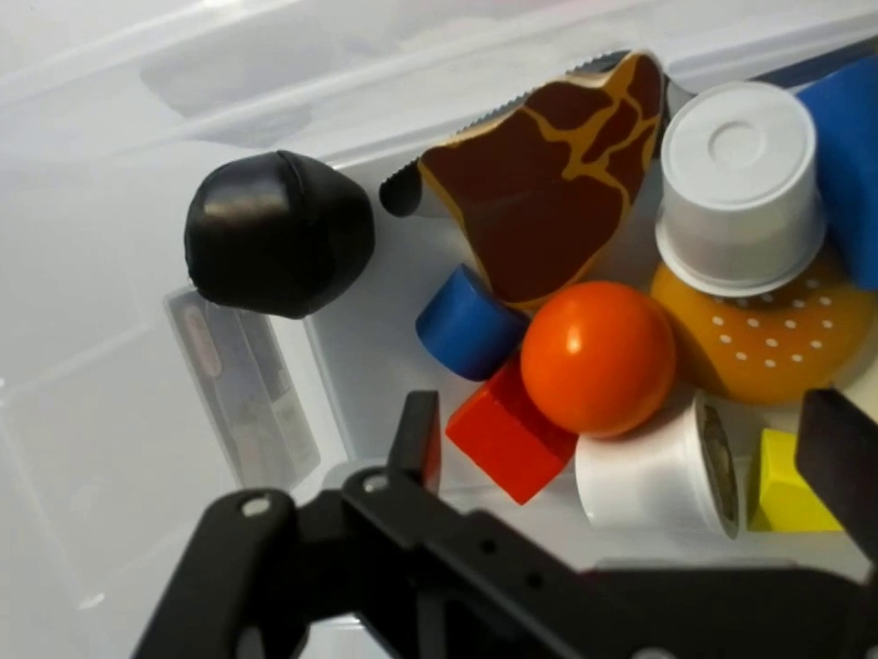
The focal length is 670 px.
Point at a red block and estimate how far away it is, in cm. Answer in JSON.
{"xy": [519, 447], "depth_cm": 23.2}
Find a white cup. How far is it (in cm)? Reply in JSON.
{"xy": [738, 222], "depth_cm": 16.8}
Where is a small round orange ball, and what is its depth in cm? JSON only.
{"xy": [600, 344], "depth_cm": 20.4}
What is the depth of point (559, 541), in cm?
28.2
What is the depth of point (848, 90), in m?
0.178
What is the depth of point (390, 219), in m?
0.248
